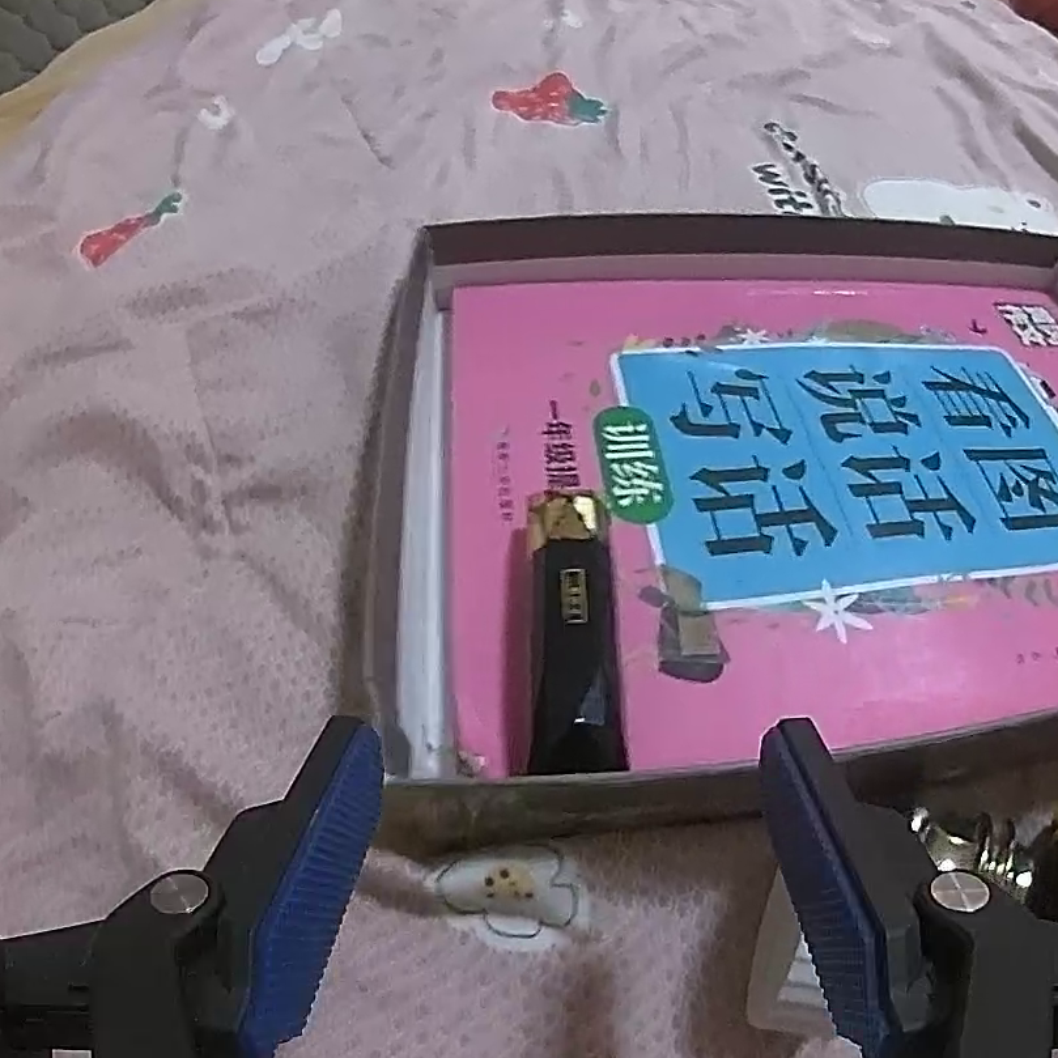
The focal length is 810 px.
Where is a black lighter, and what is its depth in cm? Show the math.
Location: (565, 527)
Edge pixels: (532, 633), (616, 633)
Size in the image = 616 - 532 = 84 px
Real size ≈ 1.9 cm
Distance from the camera = focal length × real size / size in the image = 810 × 1.9 / 84 = 18.3 cm
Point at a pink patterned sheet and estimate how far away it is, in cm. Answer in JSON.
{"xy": [20, 556], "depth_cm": 21.5}
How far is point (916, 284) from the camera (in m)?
0.33
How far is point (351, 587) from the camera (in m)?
0.22
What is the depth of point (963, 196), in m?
0.42
